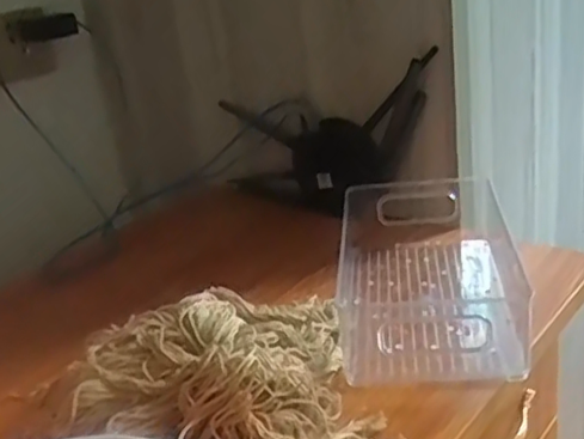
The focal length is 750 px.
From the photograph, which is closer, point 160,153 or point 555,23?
point 555,23

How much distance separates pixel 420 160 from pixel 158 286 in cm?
36.5

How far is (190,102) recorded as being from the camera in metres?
1.031

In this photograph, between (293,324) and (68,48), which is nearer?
(293,324)

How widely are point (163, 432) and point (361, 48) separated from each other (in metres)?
0.489

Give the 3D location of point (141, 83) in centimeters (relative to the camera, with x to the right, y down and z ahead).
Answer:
(-21.2, -19.2, 106.2)

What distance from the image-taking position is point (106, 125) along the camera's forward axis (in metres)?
1.120

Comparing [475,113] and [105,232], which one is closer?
[475,113]

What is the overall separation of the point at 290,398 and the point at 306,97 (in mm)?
473

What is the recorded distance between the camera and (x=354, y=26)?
2.697 feet

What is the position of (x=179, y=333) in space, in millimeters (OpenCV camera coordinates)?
(-85, 86, 566)

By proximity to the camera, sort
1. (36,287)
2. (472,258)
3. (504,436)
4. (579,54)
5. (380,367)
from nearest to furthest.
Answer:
(380,367), (504,436), (472,258), (36,287), (579,54)

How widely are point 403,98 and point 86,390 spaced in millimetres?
467

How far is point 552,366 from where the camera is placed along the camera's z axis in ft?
2.519

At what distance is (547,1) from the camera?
0.952 metres

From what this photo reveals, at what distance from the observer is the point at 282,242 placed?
913 mm

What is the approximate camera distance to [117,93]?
1.094m

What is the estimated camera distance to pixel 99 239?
961 millimetres

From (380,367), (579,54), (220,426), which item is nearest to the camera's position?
(220,426)

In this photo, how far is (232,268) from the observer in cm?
92.8

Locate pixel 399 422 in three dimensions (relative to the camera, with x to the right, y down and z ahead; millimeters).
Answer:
(81, 153, 558)

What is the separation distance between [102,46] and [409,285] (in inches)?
24.05

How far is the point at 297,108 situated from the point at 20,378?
0.470 m
